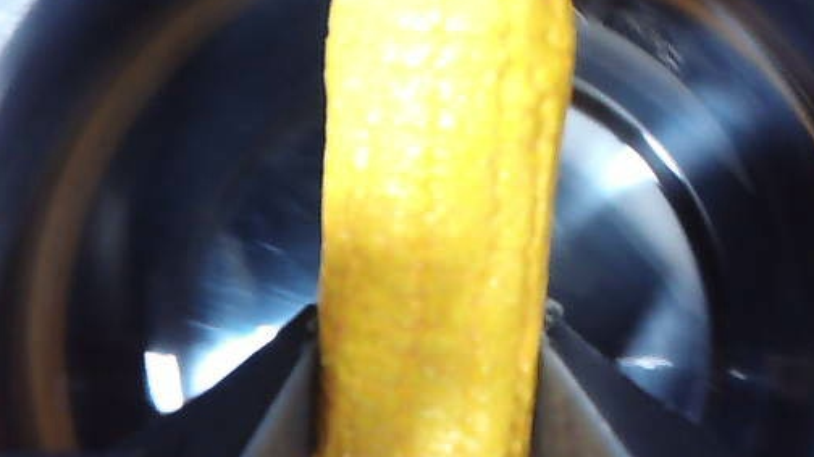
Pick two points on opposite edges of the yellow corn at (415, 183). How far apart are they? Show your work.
Real span: about 3.1 cm
Edges: (324, 180), (553, 188)
Span in the image = sqrt((553 - 324)^2 + (188 - 180)^2) = 229 px
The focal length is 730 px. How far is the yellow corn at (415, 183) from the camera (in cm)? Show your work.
Distance = focal length * real span / span in the image = 730 * 3.1 / 229 = 9.9 cm
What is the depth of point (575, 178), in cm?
18.7
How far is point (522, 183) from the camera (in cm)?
9.5
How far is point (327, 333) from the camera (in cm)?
10.1
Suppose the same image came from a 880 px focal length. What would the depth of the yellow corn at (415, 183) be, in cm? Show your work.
Distance = focal length * real span / span in the image = 880 * 3.1 / 229 = 11.9 cm
